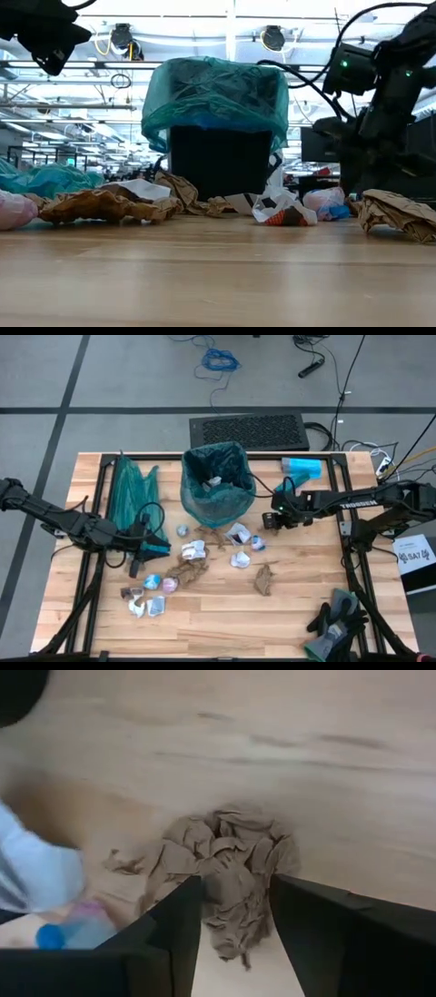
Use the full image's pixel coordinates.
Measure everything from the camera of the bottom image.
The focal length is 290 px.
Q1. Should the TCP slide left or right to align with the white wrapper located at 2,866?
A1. Left.

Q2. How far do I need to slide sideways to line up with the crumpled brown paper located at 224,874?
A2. Left by 0.4 centimeters.

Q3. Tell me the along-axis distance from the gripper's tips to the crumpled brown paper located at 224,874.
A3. 0.6 centimeters.

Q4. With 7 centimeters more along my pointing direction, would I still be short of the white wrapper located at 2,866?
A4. No.

